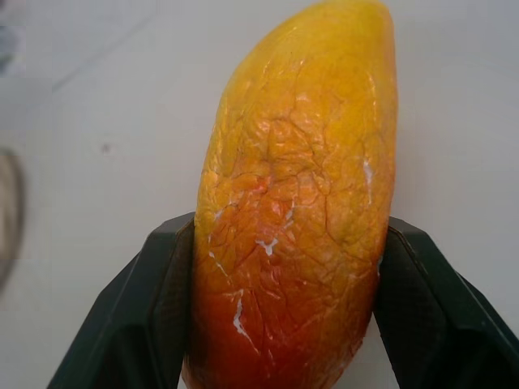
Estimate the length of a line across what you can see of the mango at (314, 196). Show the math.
Real size ≈ 4.6 cm
Endpoints: (199, 187), (391, 203)
Size in the image = sqrt((391 - 199)^2 + (203 - 187)^2) = 193 px
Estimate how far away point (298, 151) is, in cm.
6.7
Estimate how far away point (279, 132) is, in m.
0.069
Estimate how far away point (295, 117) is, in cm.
6.9
